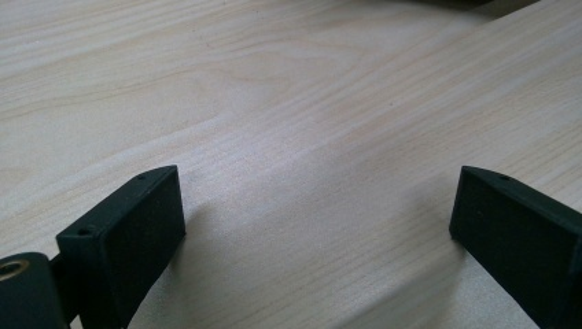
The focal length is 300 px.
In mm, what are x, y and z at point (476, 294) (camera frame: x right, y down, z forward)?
(54, 38, 86)

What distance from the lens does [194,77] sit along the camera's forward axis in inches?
4.72

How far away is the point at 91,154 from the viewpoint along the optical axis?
4.08 inches

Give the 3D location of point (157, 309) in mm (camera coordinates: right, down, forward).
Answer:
(-35, 38, 78)

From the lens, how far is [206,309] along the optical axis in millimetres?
84

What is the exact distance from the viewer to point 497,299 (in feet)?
0.27

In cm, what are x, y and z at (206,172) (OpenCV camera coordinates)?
(-2.9, 0.2, 10.3)

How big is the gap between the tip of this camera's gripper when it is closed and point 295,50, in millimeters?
59

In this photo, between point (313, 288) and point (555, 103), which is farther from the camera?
point (555, 103)

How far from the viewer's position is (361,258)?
9.2 centimetres

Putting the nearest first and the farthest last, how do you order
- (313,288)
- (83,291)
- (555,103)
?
(83,291) → (313,288) → (555,103)

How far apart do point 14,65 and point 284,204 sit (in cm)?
12.3

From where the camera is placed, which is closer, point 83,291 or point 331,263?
point 83,291

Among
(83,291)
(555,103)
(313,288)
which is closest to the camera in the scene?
(83,291)

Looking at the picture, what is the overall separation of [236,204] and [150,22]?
0.10 metres

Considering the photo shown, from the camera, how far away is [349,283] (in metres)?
0.09

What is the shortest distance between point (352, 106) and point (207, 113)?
0.06m

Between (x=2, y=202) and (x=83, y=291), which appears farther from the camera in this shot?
(x=2, y=202)

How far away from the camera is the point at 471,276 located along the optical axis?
0.09 metres

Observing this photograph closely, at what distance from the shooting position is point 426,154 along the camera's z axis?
0.357 ft

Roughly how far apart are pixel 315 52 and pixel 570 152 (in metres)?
0.11

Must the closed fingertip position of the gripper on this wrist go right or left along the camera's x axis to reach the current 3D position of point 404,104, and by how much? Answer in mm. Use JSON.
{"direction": "right", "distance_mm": 35}

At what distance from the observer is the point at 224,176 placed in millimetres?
102

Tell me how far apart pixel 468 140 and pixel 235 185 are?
88 millimetres

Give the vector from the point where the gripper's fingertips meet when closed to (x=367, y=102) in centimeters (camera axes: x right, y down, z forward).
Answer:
(2.0, -3.2, 0.4)

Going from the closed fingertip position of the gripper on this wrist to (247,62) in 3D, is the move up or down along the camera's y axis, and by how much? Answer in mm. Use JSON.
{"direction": "up", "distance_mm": 50}

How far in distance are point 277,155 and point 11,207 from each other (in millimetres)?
87
